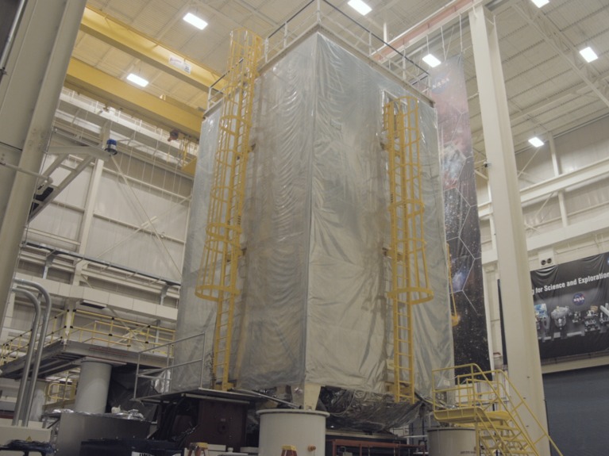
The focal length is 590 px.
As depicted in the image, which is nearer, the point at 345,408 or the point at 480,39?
the point at 345,408

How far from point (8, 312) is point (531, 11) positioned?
2584 cm

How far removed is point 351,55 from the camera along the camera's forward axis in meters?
15.0

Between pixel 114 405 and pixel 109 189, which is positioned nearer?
pixel 114 405

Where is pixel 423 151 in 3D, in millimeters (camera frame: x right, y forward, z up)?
(3225, 15818, 2063)

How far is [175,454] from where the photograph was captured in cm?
1164

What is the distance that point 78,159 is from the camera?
30.7 metres

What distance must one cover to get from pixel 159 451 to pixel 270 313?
336 cm

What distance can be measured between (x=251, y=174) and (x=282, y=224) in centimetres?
213

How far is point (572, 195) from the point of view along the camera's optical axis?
3099cm

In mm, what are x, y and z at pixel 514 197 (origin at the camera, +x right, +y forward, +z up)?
(6232, 17195, 894)

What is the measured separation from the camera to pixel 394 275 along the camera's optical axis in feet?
43.5

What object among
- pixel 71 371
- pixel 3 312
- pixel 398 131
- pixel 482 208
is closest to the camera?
pixel 3 312

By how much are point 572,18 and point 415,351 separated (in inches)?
763

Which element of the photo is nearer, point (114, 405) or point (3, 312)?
point (3, 312)

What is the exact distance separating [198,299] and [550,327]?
19839 mm

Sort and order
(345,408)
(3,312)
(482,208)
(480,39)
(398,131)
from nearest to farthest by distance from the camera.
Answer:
1. (3,312)
2. (345,408)
3. (398,131)
4. (480,39)
5. (482,208)

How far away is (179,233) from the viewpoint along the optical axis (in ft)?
111

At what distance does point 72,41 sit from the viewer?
9228mm

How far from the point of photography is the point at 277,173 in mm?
13720

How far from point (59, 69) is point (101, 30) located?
1780cm

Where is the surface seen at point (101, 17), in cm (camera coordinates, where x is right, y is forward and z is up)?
(-860, 2539, 892)

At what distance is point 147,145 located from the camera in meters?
32.8
